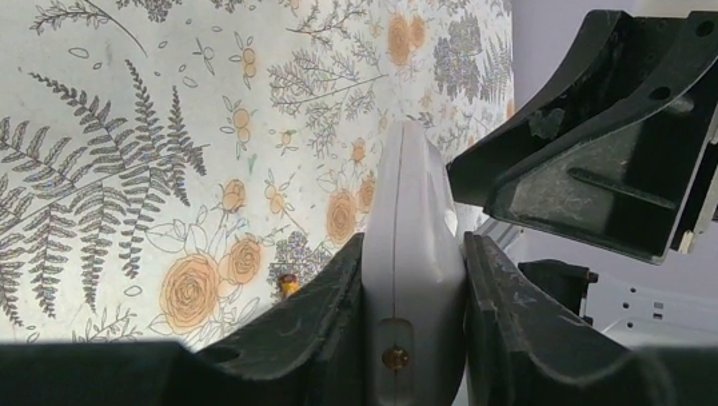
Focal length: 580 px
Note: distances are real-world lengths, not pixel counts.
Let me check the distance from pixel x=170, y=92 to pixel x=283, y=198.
about 4.2 in

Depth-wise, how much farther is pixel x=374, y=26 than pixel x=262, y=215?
about 4.0 in

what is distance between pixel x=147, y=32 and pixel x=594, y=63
about 8.1 in

